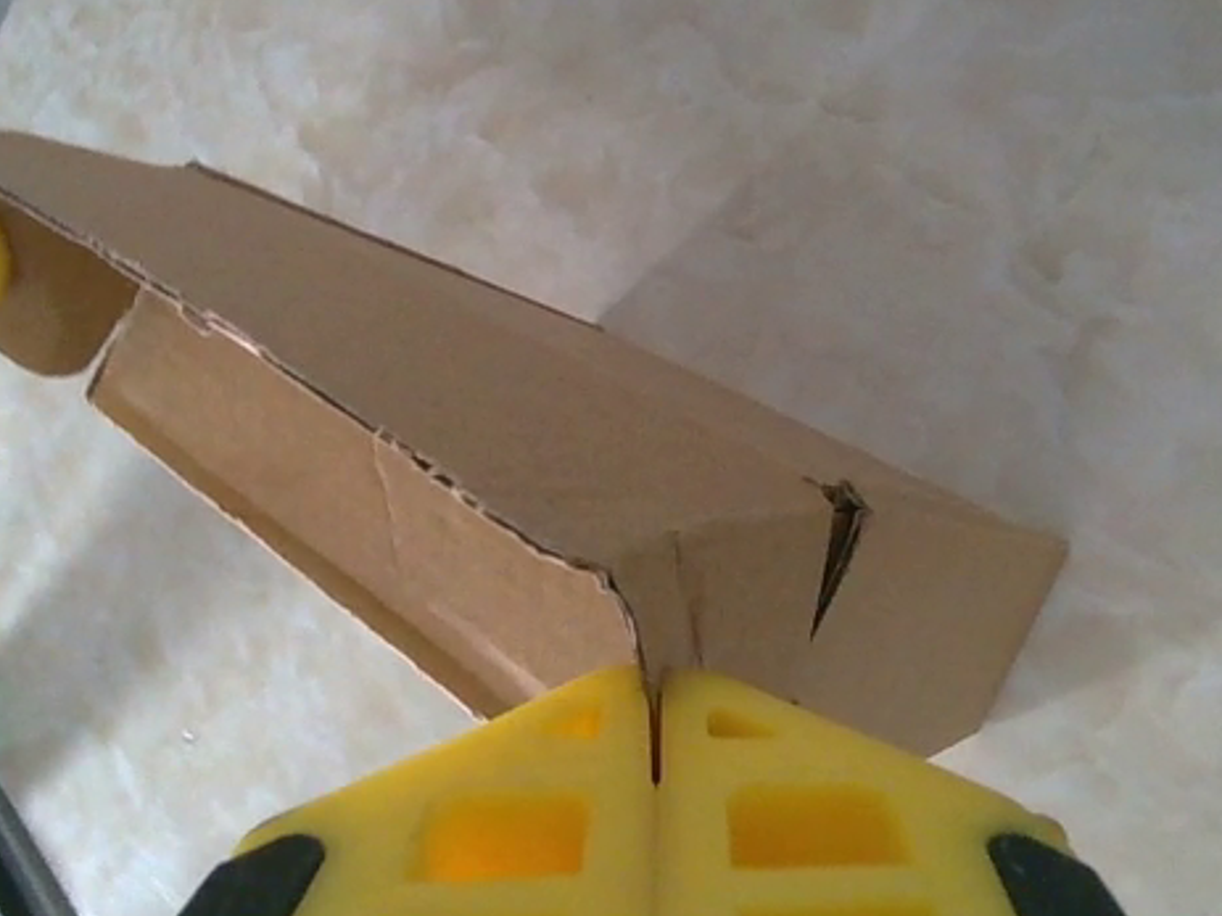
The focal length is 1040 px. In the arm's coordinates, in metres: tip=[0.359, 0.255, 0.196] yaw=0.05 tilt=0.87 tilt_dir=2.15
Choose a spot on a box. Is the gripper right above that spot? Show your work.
Box: at (539, 505)
Where the gripper would land: (854, 690)
Offset right in the image ≈ -0.003 m
Offset up in the image ≈ 0.019 m
Image right, in the arm's axes = (cos(yaw), sin(yaw)) = (cos(0.05), sin(0.05)) = (0.999, 0.050)
Image up, in the arm's axes = (-sin(yaw), cos(yaw)) = (-0.050, 0.999)
Move = offset right × image right + offset up × image up = -0.003 × (0.999, 0.050) + 0.019 × (-0.050, 0.999) = (-0.004, 0.019) m
New position = tip + move = (0.359, 0.255) + (-0.004, 0.019) = (0.355, 0.274) m
Distance to move = √((-0.004)² + 0.019²) = 0.019 m
Lined up (within 0.02 m)? 0.019 < 0.02, so yes
